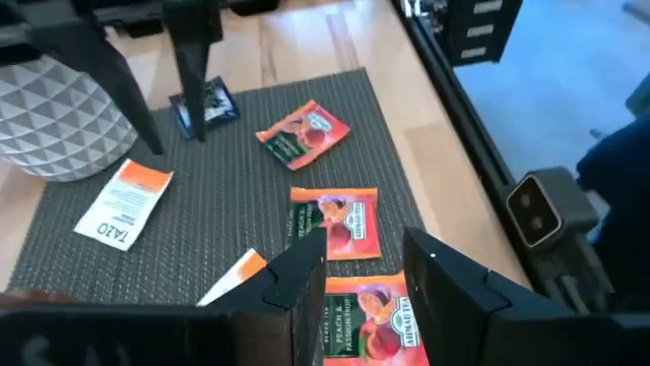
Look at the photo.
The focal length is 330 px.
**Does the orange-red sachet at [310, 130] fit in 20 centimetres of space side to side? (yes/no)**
Yes

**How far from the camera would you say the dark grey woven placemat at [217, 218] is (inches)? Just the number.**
12.0

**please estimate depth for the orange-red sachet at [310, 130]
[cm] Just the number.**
34.4

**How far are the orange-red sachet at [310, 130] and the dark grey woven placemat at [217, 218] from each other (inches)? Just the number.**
5.0

